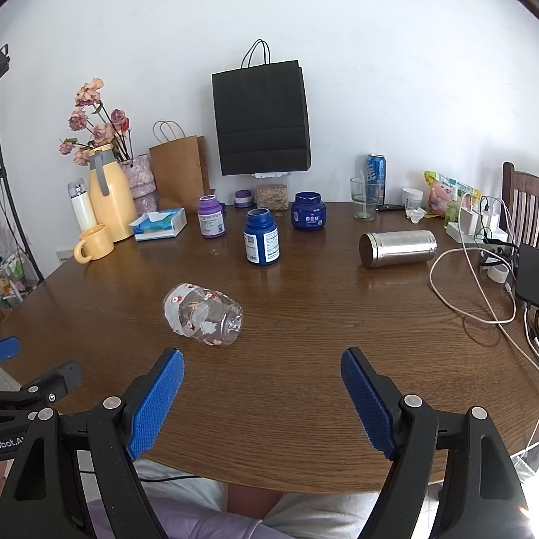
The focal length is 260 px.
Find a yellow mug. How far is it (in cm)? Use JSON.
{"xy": [97, 244], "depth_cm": 60.0}
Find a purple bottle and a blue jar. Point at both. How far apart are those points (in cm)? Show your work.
Purple bottle: pixel (210, 212), depth ≈ 58.7 cm
Blue jar: pixel (261, 231), depth ≈ 44.8 cm
Gap in the image plane ≈ 14.5 cm
Depth gap = 58.7 - 44.8 = 13.9 cm
Total distance = sqrt(gap in the image plane^2 + depth gap^2) = sqrt(14.5^2 + 13.9^2) = 20.1 cm
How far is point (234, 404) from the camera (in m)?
0.252
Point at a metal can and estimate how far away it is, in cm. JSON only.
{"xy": [375, 163], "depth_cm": 64.7}
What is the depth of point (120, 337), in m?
0.352
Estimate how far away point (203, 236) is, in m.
0.645
